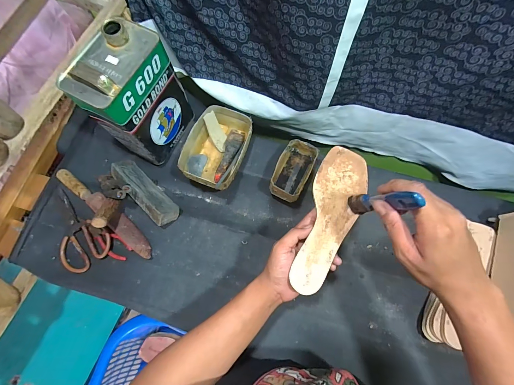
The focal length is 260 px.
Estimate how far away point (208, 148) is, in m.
0.570
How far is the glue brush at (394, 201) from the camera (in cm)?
32.3
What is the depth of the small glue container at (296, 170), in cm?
58.7
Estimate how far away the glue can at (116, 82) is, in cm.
53.0
